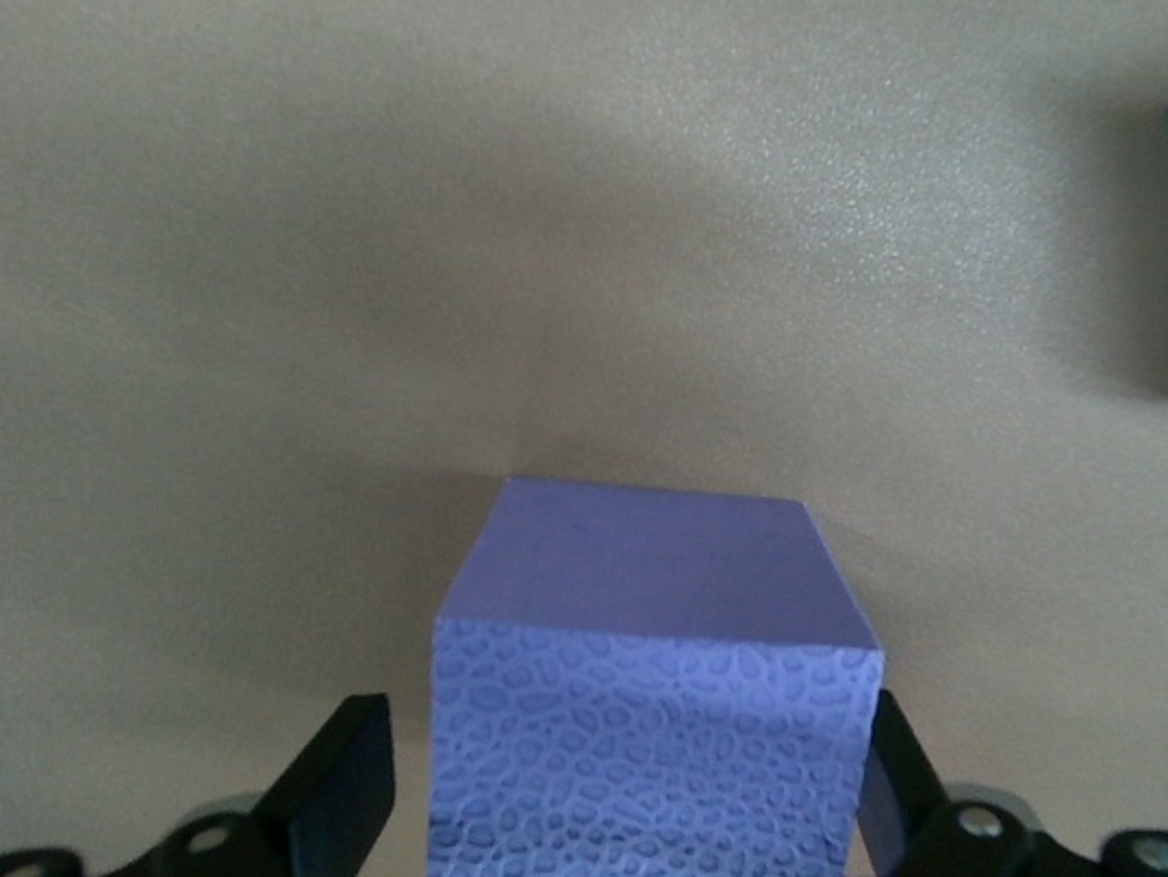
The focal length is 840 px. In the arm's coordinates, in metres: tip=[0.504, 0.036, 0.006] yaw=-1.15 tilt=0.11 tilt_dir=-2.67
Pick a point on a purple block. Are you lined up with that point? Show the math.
Purple block: at (652, 728)
Going straight down, the gripper lands at: (620, 712)
Error right in the image ≈ 0.007 m
Error up in the image ≈ 0.028 m
Image right, in the arm's axes = (cos(yaw), sin(yaw)) = (cos(-1.15), sin(-1.15)) = (0.408, -0.913)
Image up, in the arm's axes = (-sin(yaw), cos(yaw)) = (0.913, 0.408)
Move = error right * image right + error up * image up = 0.007 * (0.408, -0.913) + 0.028 * (0.913, 0.408) = (0.028, 0.005) m
Goal = tip + move = (0.504, 0.036) + (0.028, 0.005) = (0.532, 0.041) m
Distance to move = sqrt(0.028^2 + 0.005^2) = 0.028 m
Lined up (within 0.02 m)? 0.028 >= 0.02, so no
